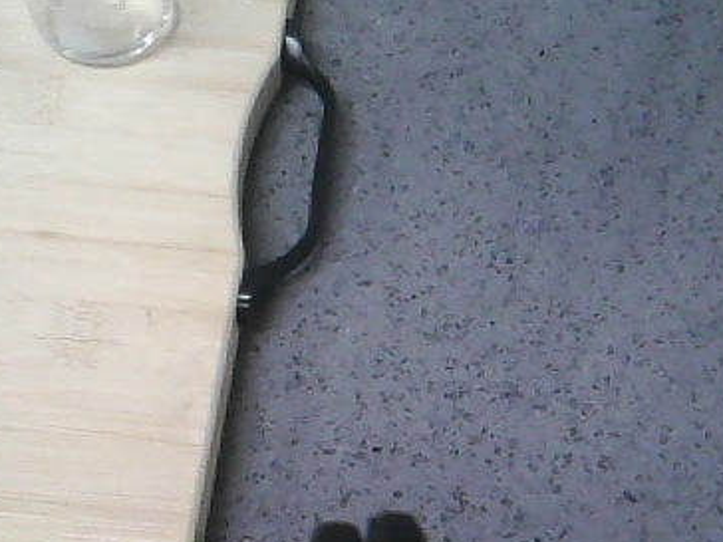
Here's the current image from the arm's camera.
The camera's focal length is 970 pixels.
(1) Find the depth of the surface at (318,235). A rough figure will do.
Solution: 0.31m
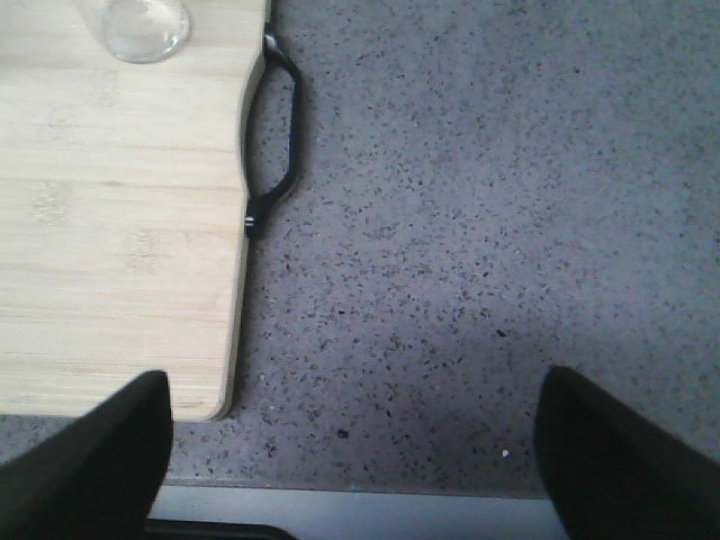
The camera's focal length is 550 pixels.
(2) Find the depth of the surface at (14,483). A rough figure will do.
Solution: 0.07m
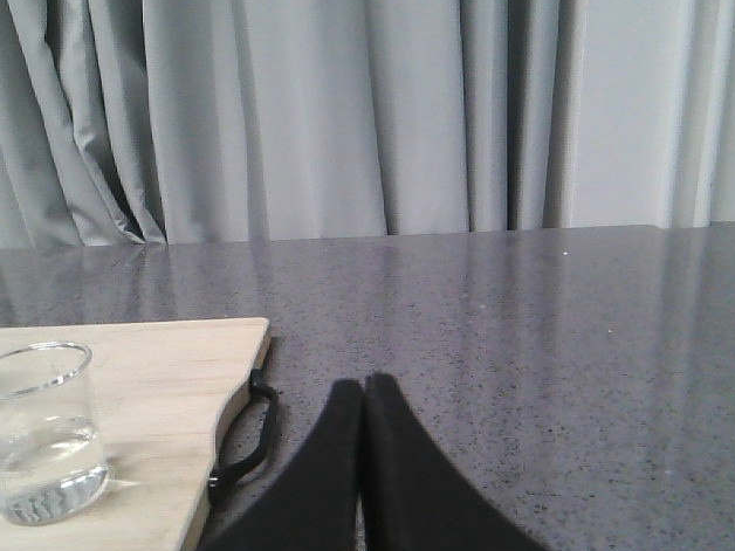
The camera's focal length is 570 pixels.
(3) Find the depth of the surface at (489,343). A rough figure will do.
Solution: 0.43m
